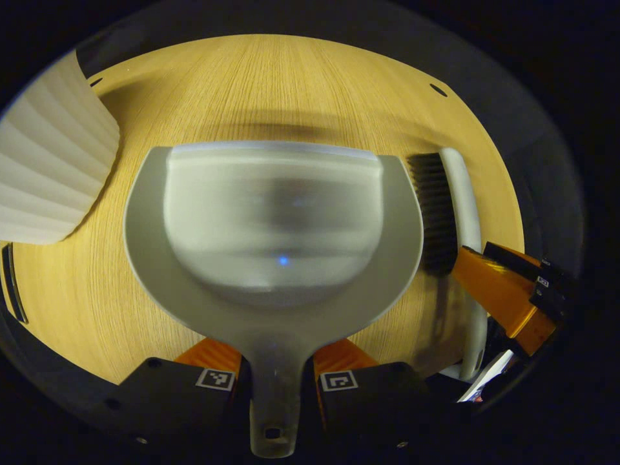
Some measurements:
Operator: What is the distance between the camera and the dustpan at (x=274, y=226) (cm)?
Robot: 13.4 cm
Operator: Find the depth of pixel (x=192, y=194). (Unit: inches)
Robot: 4.9 in
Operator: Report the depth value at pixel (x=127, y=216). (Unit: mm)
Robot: 87 mm
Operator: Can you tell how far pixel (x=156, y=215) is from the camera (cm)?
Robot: 11.1 cm
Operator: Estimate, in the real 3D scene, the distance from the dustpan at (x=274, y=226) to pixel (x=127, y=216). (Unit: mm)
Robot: 97 mm
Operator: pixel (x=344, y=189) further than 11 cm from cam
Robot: yes
